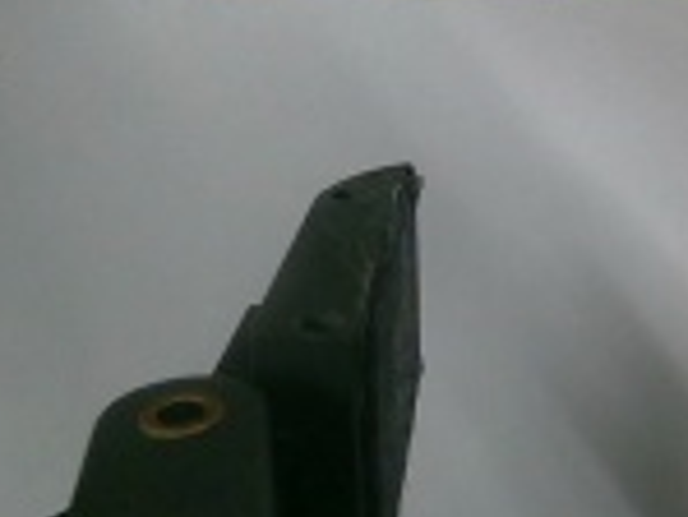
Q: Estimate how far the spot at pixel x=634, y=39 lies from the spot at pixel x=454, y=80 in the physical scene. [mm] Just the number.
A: 32
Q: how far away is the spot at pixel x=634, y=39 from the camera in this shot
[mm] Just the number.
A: 165
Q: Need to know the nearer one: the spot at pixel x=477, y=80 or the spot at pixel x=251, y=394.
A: spot at pixel x=251, y=394
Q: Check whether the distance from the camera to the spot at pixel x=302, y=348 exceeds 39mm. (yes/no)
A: yes
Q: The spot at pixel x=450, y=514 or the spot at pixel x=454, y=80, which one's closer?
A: spot at pixel x=450, y=514
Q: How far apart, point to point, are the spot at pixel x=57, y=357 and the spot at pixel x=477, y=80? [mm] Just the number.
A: 82
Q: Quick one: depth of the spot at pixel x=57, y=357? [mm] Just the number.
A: 171
